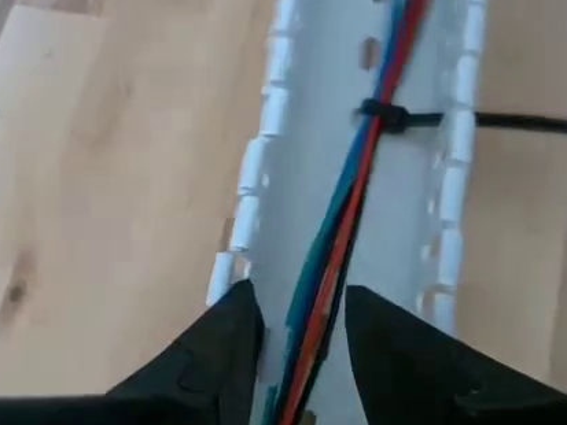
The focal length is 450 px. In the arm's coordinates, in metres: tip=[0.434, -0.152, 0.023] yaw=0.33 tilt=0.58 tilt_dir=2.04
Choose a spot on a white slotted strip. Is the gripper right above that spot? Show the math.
White slotted strip: at (273, 140)
Spot straight below the gripper: (304, 308)
Offset right in the picture: about -0.008 m
Offset up in the picture: about 0.049 m
Picture right, in the arm's axes = (cos(yaw), sin(yaw)) = (cos(0.33), sin(0.33)) = (0.946, 0.324)
Picture up, in the arm's axes = (-sin(yaw), cos(yaw)) = (-0.324, 0.946)
Move = offset right * picture right + offset up * picture up = -0.008 * (0.946, 0.324) + 0.049 * (-0.324, 0.946) = (-0.023, 0.044) m
Target = tip + move = (0.434, -0.152) + (-0.023, 0.044) = (0.411, -0.108) m
Length of the move = sqrt((-0.023)^2 + 0.044^2) = 0.050 m
Lined up (within 0.02 m)? 0.050 >= 0.02, so no
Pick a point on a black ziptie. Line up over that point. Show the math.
Black ziptie: at (383, 117)
Spot straight below the gripper: (304, 308)
Offset right in the picture: about 0.025 m
Offset up in the picture: about 0.057 m
Picture right, in the arm's axes = (cos(yaw), sin(yaw)) = (cos(0.33), sin(0.33)) = (0.946, 0.324)
Picture up, in the arm's axes = (-sin(yaw), cos(yaw)) = (-0.324, 0.946)
Move = offset right * picture right + offset up * picture up = 0.025 * (0.946, 0.324) + 0.057 * (-0.324, 0.946) = (0.005, 0.062) m
Target = tip + move = (0.434, -0.152) + (0.005, 0.062) = (0.439, -0.090) m
Length of the move = sqrt(0.005^2 + 0.062^2) = 0.062 m
Lined up already (within 0.02 m)? 0.062 >= 0.02, so no
